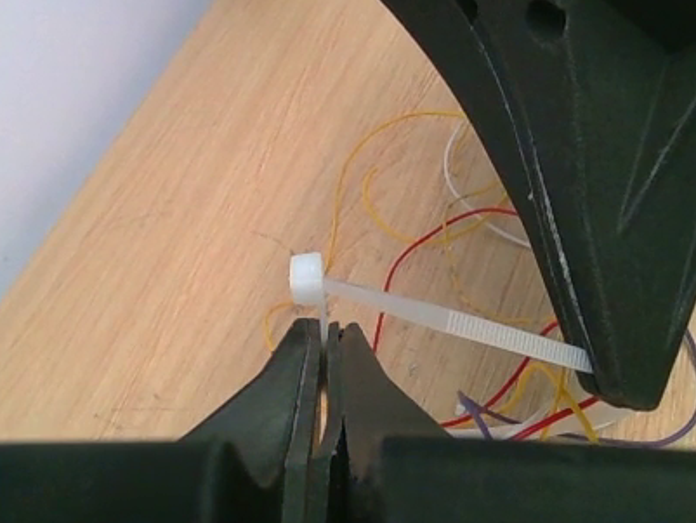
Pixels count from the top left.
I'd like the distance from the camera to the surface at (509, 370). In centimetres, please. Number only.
29.4
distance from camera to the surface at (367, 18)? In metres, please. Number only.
0.561
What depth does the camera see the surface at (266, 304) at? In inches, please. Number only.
15.9
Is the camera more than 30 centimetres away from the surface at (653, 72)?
No.
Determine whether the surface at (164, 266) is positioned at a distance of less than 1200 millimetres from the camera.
Yes.
